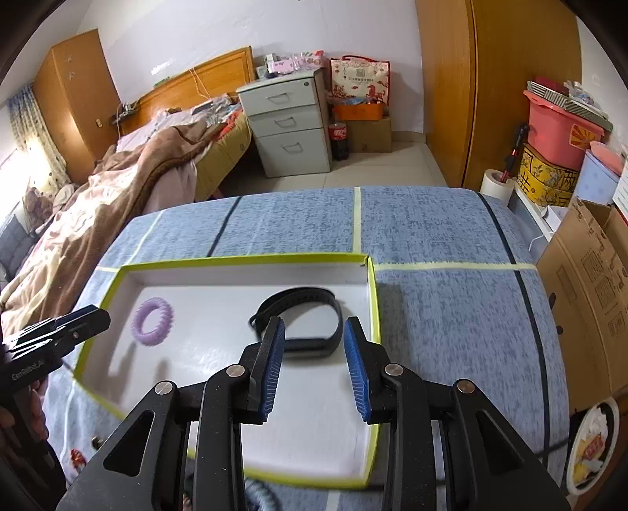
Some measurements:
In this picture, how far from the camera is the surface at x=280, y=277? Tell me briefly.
Its depth is about 195 mm.
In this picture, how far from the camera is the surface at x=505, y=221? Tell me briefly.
Its depth is about 199 mm.
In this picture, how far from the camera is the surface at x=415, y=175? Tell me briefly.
Its depth is about 1147 mm.
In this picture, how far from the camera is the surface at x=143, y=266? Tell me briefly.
Its depth is about 215 mm.
